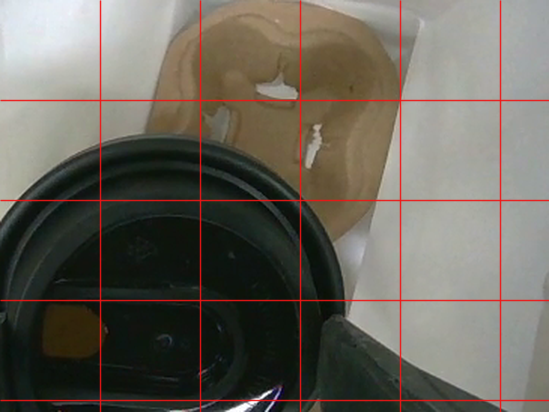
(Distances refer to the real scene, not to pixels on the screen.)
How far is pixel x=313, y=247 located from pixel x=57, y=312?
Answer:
0.06 m
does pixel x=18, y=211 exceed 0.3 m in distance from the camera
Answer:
nope
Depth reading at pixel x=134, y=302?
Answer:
0.14 m
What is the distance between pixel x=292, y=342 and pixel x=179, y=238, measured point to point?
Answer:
0.03 m
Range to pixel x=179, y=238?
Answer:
0.14 m
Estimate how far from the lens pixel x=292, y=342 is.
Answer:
0.15 m
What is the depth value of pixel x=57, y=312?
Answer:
0.13 m
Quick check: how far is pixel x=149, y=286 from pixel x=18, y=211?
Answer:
0.03 m
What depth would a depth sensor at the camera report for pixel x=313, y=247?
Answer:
0.15 m
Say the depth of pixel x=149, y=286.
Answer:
0.14 m
